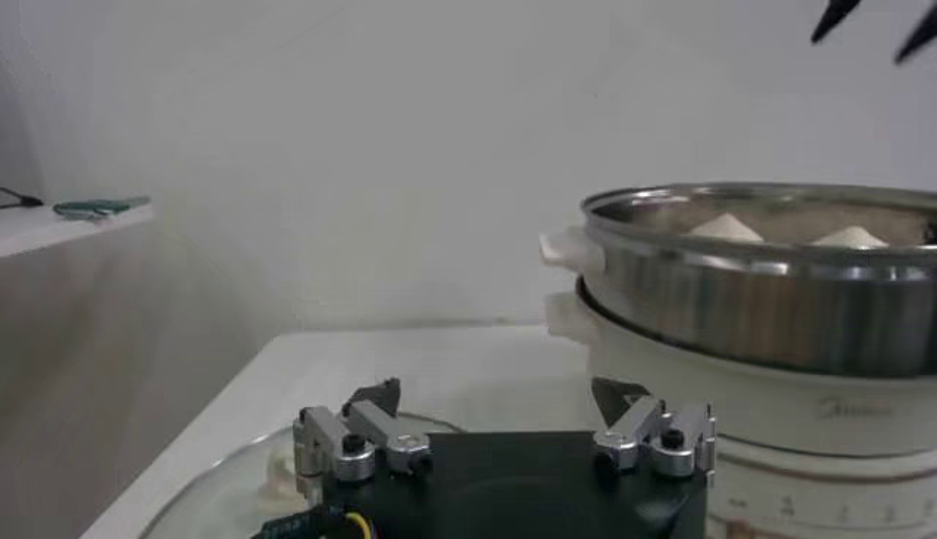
Planning a pinch grasp on the handle at (571, 251): how wide is it (metres)? 0.047 m
What distance separates the handle at (571, 251) from the camera (metres)? 0.371 m
